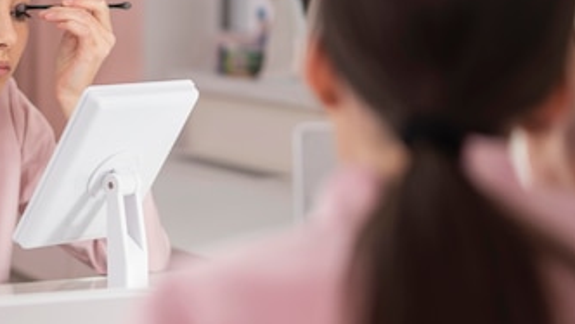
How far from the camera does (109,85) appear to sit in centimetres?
157

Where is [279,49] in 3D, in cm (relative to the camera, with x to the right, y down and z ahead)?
(-1, -20, 257)

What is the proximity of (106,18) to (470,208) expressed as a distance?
1102 mm

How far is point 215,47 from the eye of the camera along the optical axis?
6.96 ft

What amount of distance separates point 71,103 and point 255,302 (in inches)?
42.1

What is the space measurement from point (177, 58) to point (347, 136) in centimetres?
130

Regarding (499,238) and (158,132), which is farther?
(158,132)

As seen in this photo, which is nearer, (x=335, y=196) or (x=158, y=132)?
(x=335, y=196)

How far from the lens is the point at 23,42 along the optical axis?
1.64 m

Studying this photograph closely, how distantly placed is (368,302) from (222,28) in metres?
1.65

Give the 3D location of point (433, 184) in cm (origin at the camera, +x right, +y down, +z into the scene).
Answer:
(7, 1, 64)

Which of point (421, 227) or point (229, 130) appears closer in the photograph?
point (421, 227)

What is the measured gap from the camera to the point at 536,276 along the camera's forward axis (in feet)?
2.14

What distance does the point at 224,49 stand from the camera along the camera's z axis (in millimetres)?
2156

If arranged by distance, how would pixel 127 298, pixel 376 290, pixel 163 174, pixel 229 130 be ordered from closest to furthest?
pixel 376 290
pixel 127 298
pixel 163 174
pixel 229 130

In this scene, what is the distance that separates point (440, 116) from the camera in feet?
2.15

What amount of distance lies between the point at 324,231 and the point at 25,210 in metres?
1.02

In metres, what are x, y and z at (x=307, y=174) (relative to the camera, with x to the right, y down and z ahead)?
(0.02, 0.02, 1.78)

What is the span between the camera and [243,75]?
7.34ft

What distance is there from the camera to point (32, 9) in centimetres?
163

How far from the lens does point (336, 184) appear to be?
2.26ft

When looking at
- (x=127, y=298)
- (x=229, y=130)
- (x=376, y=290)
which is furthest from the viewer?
(x=229, y=130)

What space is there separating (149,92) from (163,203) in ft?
1.33
